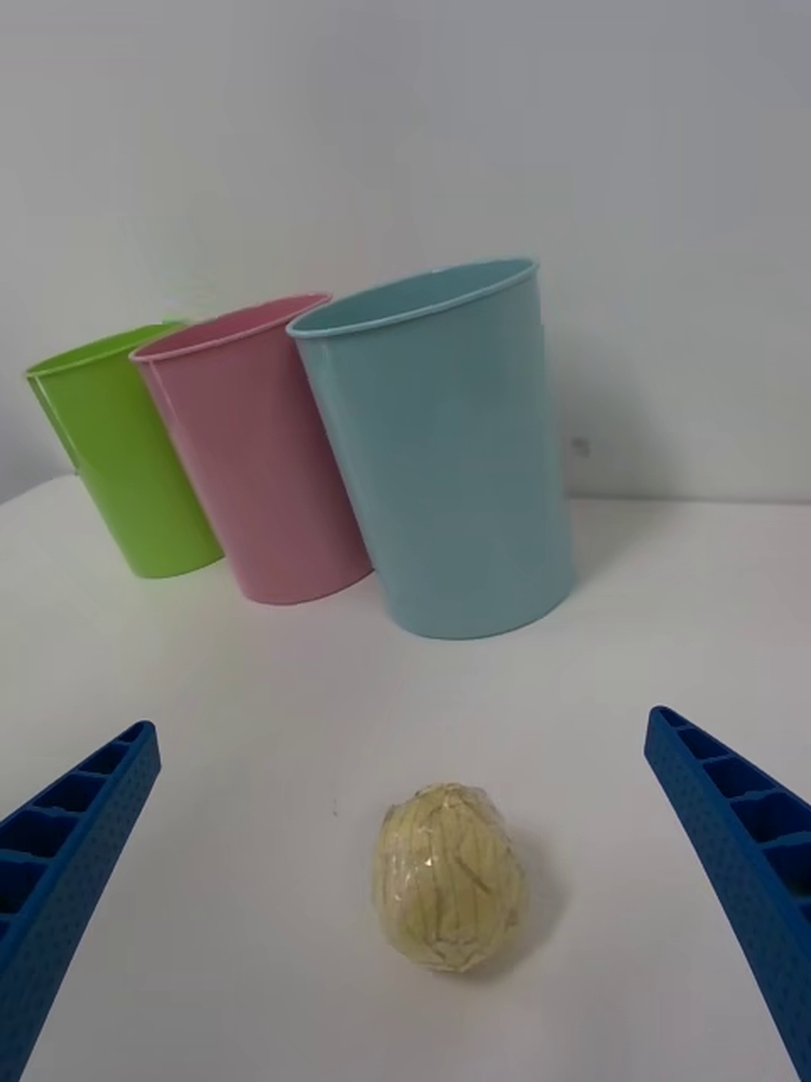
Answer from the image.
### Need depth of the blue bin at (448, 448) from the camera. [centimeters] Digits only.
38.9

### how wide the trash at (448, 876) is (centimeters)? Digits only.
5.9

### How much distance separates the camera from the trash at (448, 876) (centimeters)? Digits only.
25.0

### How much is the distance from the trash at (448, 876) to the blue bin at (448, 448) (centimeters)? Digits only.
22.9

